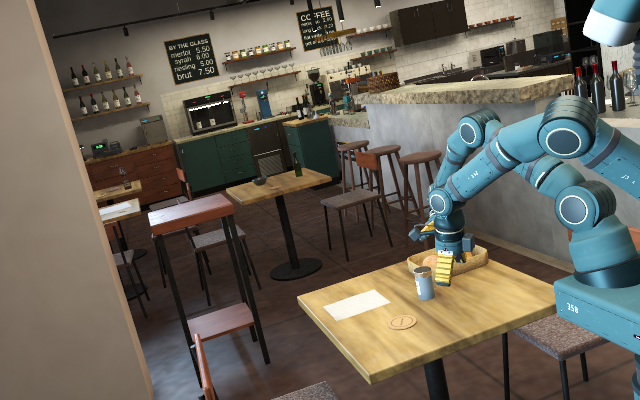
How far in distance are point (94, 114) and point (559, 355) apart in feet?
26.631

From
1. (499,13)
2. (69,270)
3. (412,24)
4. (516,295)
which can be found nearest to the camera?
(516,295)

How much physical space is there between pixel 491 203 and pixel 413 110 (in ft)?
4.070

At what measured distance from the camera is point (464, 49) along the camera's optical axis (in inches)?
421.61

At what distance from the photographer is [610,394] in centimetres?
245.6

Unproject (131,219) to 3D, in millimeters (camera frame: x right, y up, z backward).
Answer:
(-2705, -280, -8429)

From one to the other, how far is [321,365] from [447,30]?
27.133 feet

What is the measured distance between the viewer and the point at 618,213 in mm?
3285

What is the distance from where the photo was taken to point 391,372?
5.283ft

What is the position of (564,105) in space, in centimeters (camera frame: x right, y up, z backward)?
(45.1, 17.4, -108.4)

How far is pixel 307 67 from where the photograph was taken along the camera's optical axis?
9836mm

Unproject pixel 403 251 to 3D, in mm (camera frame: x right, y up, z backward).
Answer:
(667, -411, -4691)

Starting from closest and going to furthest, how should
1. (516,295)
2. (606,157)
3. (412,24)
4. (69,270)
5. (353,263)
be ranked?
(606,157) < (516,295) < (69,270) < (353,263) < (412,24)

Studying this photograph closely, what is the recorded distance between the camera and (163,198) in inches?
349.05

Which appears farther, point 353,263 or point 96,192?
point 96,192

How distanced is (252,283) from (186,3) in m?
5.933

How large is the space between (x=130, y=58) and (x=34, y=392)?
22.833ft

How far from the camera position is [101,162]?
8513mm

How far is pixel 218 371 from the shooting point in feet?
11.135

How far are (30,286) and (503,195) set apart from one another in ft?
10.306

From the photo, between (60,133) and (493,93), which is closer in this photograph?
(60,133)

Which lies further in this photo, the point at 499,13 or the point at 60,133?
the point at 499,13

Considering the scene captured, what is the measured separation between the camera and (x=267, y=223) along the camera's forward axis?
256.36 inches
